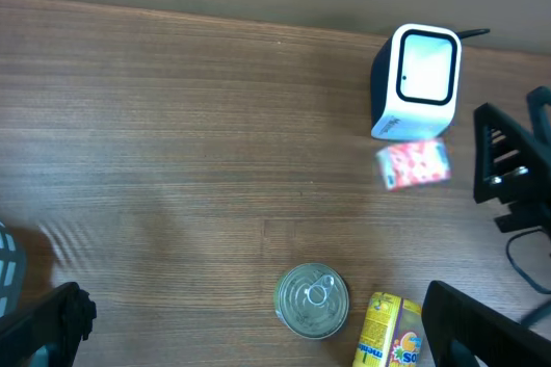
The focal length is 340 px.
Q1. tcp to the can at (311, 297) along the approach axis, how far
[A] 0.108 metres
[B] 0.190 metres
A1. [B] 0.190 metres

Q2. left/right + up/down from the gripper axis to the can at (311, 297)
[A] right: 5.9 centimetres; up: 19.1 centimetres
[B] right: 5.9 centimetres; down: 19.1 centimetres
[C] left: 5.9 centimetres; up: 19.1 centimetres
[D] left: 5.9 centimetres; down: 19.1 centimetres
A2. [B] right: 5.9 centimetres; down: 19.1 centimetres

